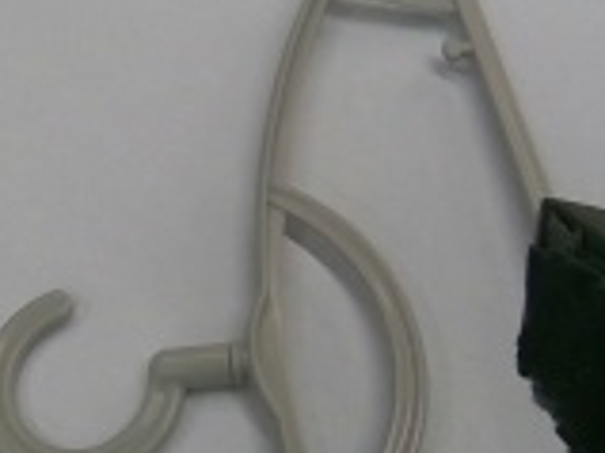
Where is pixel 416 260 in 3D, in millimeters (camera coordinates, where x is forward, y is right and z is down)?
(283, 36, 11)

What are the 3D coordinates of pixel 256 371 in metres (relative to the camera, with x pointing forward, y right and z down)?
(0.249, -0.014, 0.043)

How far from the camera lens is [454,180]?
0.300 metres

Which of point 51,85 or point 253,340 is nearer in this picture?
point 253,340

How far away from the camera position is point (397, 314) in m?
0.269

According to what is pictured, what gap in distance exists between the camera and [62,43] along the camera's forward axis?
32.6 centimetres

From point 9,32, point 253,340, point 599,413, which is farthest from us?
point 9,32

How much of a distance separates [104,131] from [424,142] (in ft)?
0.386

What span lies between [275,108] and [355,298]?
77 mm

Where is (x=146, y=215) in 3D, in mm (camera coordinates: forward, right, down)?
(286, -55, -4)

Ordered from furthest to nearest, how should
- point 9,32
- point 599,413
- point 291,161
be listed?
point 9,32 > point 291,161 > point 599,413

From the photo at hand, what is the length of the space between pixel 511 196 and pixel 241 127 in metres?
0.098

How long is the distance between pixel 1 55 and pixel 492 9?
0.199m

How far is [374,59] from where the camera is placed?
328mm

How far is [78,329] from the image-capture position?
0.263 m

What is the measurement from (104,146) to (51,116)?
26 mm

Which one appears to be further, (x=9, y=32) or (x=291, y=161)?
(x=9, y=32)

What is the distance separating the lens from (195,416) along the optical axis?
9.81 inches

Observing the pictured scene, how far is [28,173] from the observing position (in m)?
0.292

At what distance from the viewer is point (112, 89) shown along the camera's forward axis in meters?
0.314

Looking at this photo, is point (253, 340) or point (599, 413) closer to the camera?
point (599, 413)

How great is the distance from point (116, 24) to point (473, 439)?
0.208 meters

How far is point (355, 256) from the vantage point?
0.903 feet
